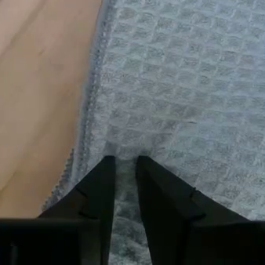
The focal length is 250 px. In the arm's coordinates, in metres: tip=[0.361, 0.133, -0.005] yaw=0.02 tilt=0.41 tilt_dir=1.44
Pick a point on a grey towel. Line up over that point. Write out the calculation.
Grey towel: at (123, 169)
Going straight down, the gripper lands at: (126, 171)
Error right in the image ~ -0.002 m
Error up in the image ~ 0.000 m
Image right, in the arm's axes = (cos(yaw), sin(yaw)) = (cos(0.02), sin(0.02)) = (1.000, 0.020)
Image up, in the arm's axes = (-sin(yaw), cos(yaw)) = (-0.020, 1.000)
Move = error right * image right + error up * image up = -0.002 * (1.000, 0.020) + 0.000 * (-0.020, 1.000) = (-0.002, 0.000) m
New position = tip + move = (0.361, 0.133) + (-0.002, 0.000) = (0.359, 0.133) m
Length of the move = sqrt((-0.002)**2 + 0.000**2) = 0.002 m
Lined up to begin with (within 0.02 m)? 0.002 < 0.02, so yes
